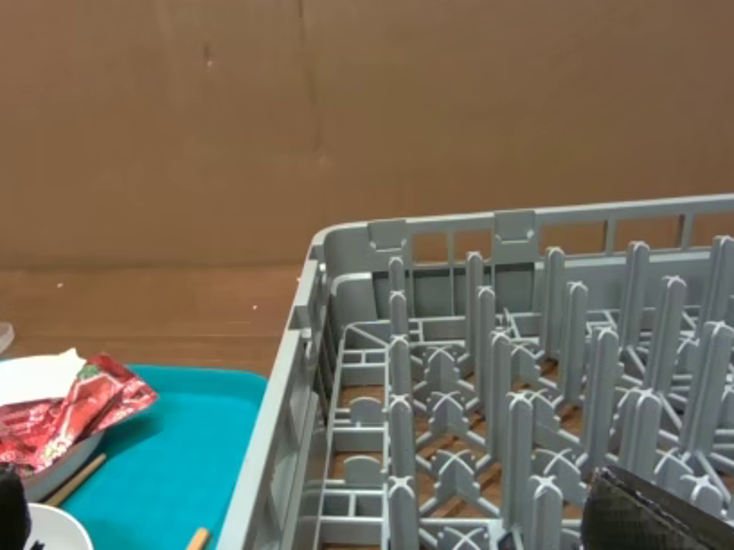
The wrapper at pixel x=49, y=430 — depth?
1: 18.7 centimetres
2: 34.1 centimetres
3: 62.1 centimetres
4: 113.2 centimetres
2
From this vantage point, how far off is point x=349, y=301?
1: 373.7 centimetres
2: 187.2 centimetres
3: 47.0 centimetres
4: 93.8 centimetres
3
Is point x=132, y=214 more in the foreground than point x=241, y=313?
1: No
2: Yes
1
